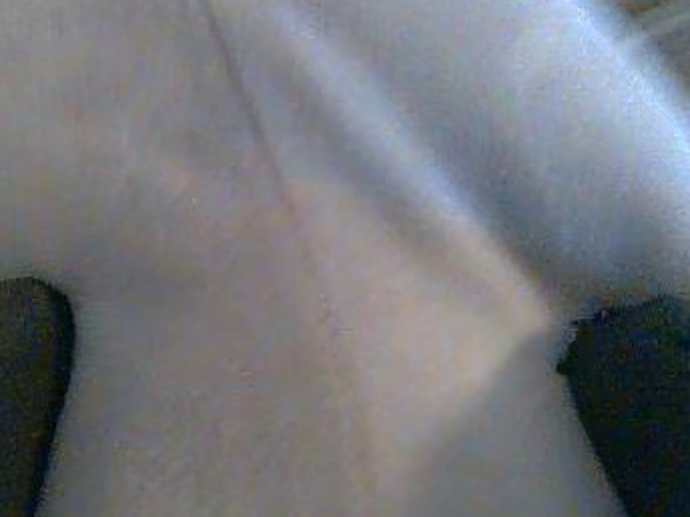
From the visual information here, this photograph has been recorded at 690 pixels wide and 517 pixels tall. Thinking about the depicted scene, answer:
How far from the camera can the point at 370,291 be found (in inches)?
3.65

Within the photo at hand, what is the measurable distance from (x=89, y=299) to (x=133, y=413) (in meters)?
0.016

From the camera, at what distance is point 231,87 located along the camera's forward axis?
0.101 m

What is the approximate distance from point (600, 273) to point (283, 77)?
45mm

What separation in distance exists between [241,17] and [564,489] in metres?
0.068

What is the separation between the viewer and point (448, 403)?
0.090 m

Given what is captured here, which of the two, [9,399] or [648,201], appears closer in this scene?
[9,399]

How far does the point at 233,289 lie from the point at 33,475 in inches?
1.16

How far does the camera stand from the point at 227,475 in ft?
0.278

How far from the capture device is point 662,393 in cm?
8.4

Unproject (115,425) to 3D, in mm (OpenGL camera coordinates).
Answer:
(-26, -19, -89)

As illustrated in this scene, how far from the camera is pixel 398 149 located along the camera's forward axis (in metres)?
0.101

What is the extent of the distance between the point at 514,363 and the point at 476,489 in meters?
0.016

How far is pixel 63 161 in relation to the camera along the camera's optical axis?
101 millimetres

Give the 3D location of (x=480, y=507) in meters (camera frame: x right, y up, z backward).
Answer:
(0.014, -0.026, -0.086)

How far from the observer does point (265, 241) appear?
0.094 meters

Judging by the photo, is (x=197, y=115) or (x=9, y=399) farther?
(x=197, y=115)

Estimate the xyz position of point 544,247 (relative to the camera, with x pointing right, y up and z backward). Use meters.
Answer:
(0.024, 0.001, -0.102)

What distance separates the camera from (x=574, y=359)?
9.8 cm
